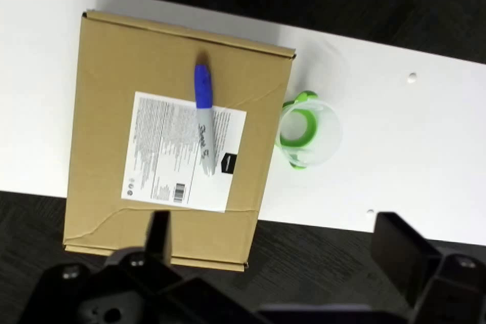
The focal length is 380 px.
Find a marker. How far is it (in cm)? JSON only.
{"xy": [205, 121], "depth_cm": 45.2}
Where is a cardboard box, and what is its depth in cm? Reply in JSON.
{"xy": [103, 143], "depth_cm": 46.2}
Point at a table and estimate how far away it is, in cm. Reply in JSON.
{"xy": [425, 149], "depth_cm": 60.1}
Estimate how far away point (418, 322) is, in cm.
8.2
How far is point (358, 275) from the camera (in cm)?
138.5
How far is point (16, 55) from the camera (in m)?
0.499
